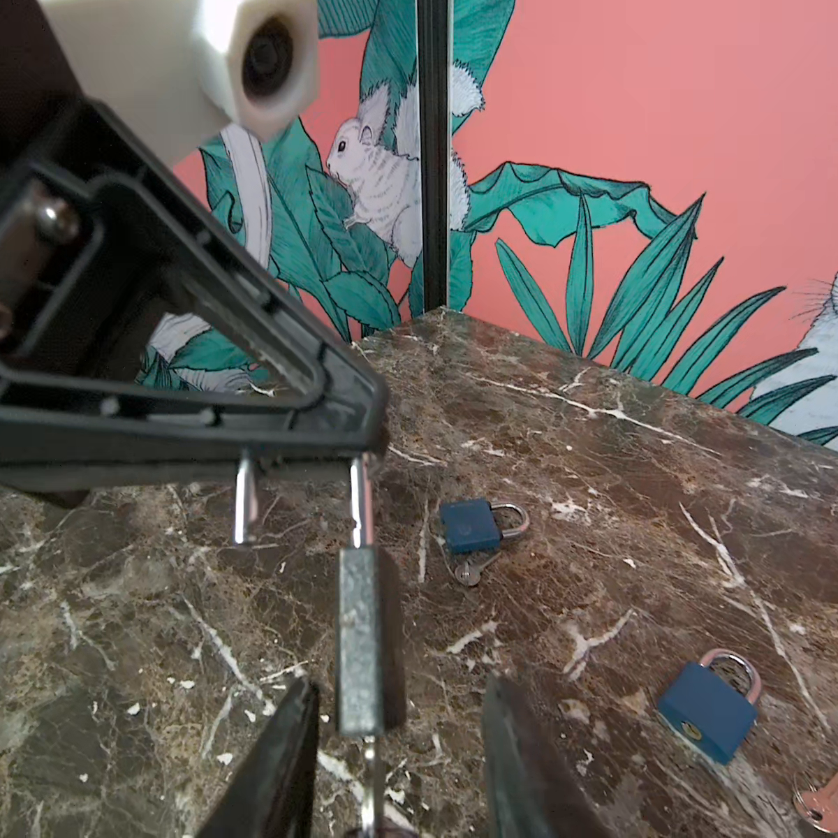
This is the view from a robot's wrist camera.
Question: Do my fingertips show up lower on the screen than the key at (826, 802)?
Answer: no

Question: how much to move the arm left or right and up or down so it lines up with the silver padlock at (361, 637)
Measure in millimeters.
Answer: left 5 mm / up 24 mm

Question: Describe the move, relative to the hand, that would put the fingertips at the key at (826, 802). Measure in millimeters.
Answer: right 212 mm / down 166 mm / forward 65 mm

